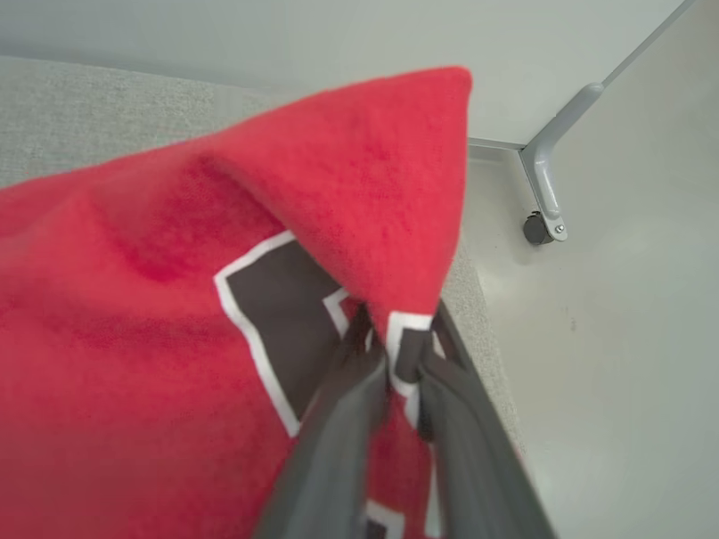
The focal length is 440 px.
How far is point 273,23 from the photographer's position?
1.676 ft

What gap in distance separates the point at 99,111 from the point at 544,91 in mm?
660

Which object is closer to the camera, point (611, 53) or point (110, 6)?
point (110, 6)

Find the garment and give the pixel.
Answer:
[83, 374]

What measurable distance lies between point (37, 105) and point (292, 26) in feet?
1.185

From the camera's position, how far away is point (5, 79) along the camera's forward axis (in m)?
0.235

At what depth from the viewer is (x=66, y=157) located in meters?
0.222

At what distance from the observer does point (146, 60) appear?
1.729 ft

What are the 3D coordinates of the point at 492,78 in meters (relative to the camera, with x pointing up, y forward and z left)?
(0.287, 0.647, -0.201)

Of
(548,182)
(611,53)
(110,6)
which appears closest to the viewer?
(110,6)

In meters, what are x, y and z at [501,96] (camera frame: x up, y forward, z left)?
(0.275, 0.683, -0.227)

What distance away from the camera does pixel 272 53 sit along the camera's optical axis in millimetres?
546

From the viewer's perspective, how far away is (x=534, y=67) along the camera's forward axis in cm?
63.7

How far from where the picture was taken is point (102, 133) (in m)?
0.237

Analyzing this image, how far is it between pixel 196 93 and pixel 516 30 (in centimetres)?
47.8

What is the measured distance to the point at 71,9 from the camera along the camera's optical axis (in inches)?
18.22

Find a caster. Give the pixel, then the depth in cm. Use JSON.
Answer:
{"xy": [542, 227], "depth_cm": 77.4}
